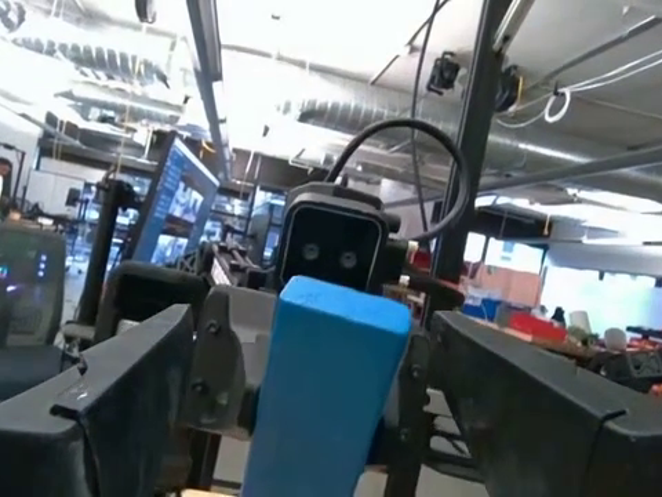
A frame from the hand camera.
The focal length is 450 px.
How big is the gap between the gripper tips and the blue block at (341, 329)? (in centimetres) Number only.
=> 1
